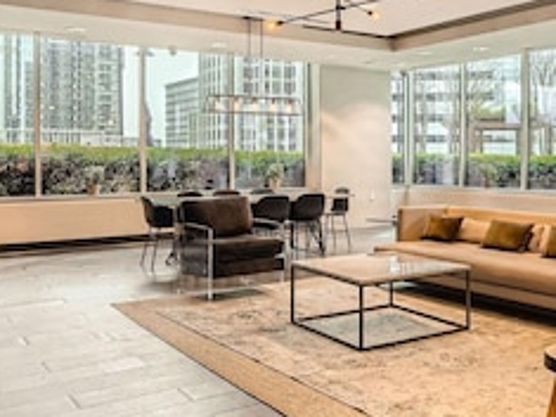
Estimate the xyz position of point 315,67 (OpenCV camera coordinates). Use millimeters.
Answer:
(734, -2550, 12260)

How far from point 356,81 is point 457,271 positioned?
306 inches

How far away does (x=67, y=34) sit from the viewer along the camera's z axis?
31.9ft

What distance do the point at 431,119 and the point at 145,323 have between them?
8528 millimetres

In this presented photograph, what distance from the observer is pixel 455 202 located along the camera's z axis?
39.0ft

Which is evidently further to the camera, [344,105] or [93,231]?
[344,105]

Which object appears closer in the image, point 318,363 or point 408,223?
point 318,363

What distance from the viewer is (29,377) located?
4.40 m

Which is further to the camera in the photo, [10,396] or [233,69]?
[233,69]

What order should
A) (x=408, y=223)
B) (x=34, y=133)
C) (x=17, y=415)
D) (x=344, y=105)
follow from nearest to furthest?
1. (x=17, y=415)
2. (x=408, y=223)
3. (x=34, y=133)
4. (x=344, y=105)

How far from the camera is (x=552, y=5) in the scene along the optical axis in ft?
25.2

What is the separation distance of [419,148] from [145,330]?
8.75 metres

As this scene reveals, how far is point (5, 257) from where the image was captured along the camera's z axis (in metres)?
9.58

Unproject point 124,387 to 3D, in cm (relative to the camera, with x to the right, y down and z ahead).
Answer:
(-84, 101, 412)

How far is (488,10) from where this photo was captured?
847 cm

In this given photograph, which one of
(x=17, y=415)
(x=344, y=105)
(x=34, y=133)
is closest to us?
(x=17, y=415)

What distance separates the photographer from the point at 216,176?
38.4 ft

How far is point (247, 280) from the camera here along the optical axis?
7.31 metres

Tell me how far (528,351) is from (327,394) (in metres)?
1.50

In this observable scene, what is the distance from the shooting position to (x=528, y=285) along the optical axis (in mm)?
5187

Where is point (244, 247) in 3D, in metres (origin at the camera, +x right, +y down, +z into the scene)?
(-0.28, 0.37, 6.82)

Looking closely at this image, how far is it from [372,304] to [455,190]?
21.4ft

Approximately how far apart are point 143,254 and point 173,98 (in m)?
3.11
